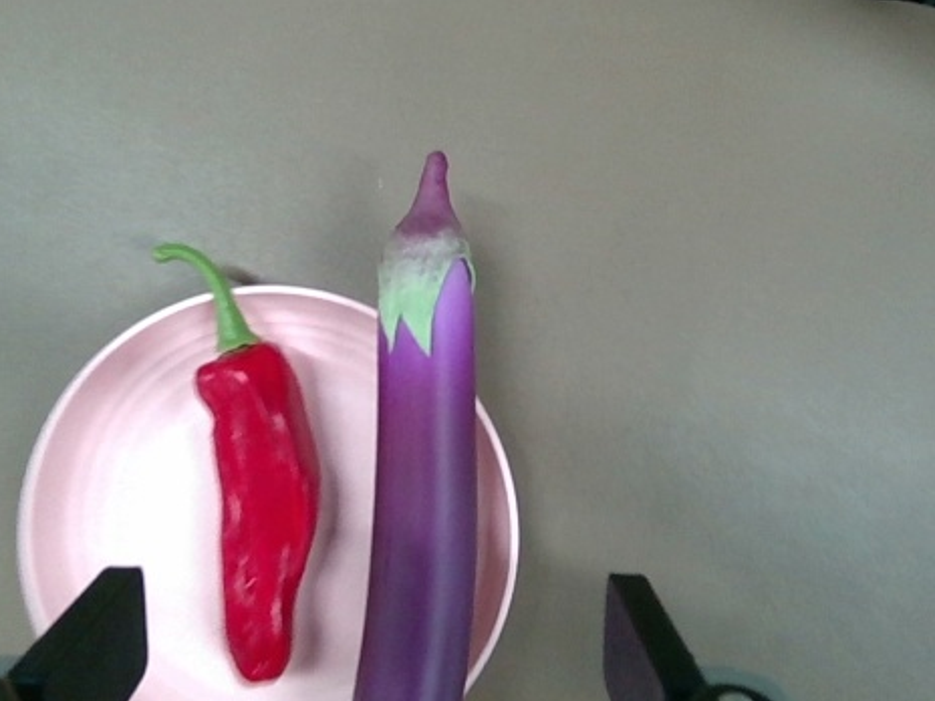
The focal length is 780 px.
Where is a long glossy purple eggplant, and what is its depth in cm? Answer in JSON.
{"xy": [412, 671], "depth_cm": 27.2}
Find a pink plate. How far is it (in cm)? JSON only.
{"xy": [121, 480], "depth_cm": 32.8}
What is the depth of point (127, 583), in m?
0.14
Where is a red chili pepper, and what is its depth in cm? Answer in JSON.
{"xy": [264, 446], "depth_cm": 29.5}
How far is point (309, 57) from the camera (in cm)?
34.1
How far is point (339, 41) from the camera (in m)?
0.34
